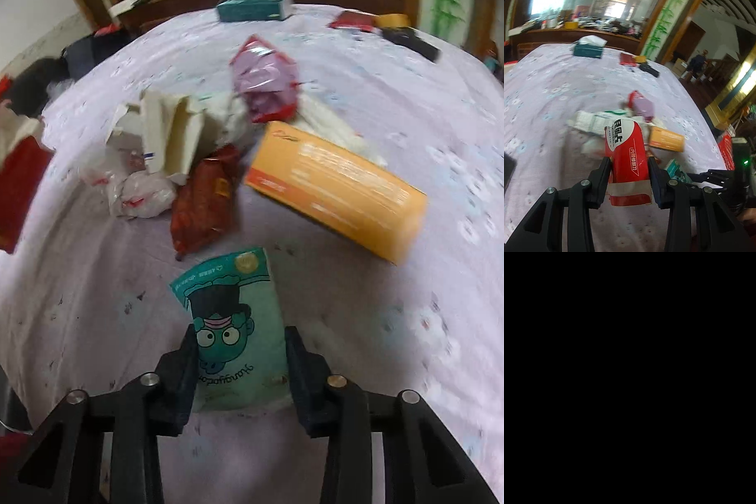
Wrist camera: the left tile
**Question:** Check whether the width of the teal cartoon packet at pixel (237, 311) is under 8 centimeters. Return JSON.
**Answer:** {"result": true}

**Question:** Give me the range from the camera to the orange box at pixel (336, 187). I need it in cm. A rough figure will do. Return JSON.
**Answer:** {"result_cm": 12}

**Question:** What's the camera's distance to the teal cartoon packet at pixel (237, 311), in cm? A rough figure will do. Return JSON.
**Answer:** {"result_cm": 10}

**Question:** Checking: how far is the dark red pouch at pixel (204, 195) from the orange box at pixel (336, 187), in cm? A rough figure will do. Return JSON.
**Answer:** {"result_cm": 7}

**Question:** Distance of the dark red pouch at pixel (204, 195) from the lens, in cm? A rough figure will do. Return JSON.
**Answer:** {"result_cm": 14}

